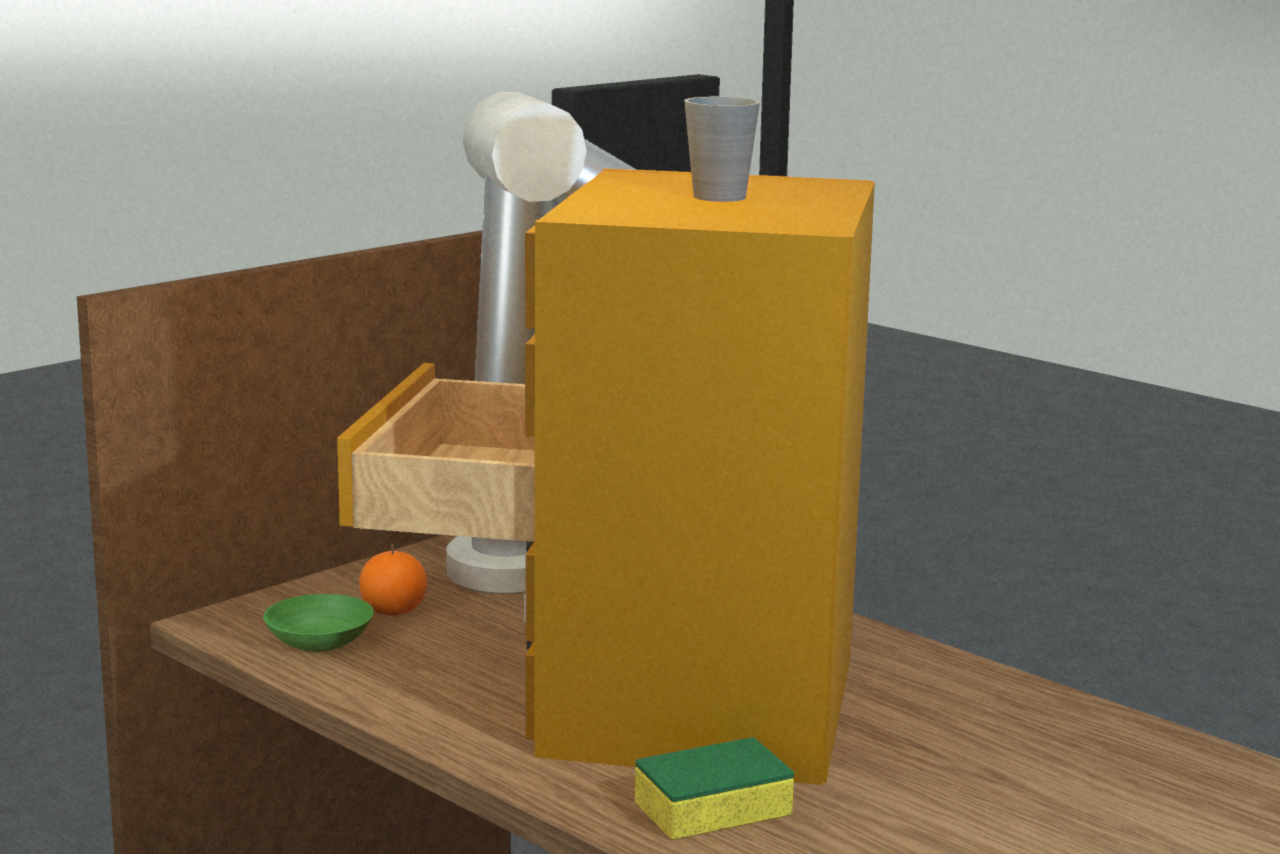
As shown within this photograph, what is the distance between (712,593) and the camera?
1.66 meters

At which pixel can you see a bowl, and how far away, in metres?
[318, 621], 2.005 metres

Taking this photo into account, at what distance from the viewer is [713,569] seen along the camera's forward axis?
1650mm

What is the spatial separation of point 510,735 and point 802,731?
0.28 meters

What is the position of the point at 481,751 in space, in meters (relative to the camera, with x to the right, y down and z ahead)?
(-0.142, 0.291, 1.740)

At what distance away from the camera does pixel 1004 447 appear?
18.716ft

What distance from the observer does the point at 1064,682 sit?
4079 mm

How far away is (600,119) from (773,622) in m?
2.58

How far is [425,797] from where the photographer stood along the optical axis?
2458 millimetres

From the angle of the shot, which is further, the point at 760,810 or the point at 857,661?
the point at 857,661

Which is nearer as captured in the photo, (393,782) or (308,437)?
(308,437)

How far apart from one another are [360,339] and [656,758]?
0.77 metres

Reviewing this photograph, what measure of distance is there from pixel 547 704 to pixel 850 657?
0.38 metres

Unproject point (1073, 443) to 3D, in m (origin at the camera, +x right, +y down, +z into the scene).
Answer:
(1.286, 0.049, 5.755)

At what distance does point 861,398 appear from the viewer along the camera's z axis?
184.0 centimetres

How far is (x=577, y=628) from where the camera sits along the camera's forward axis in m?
1.69

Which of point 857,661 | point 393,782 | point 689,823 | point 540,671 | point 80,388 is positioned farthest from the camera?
point 80,388

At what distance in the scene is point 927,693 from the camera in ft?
6.16
